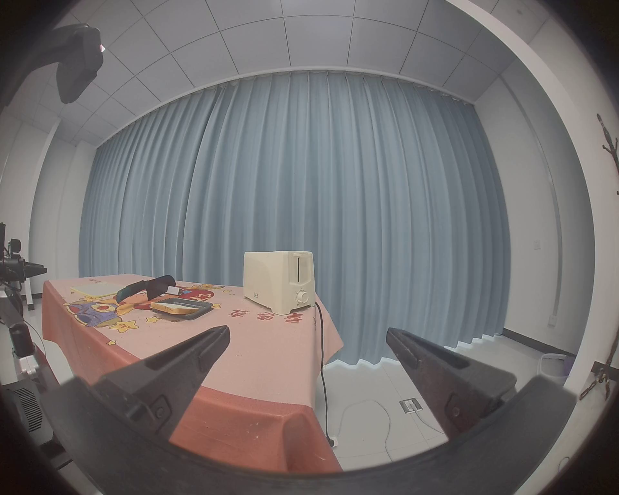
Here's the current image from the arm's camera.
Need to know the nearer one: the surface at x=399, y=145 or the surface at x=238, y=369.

the surface at x=238, y=369

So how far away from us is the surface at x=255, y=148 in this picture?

~4.1 feet

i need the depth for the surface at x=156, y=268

~4.1 feet

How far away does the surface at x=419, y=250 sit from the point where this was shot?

~3.9 feet

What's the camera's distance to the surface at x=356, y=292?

~3.9 feet

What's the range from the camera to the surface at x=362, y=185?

~4.0 feet

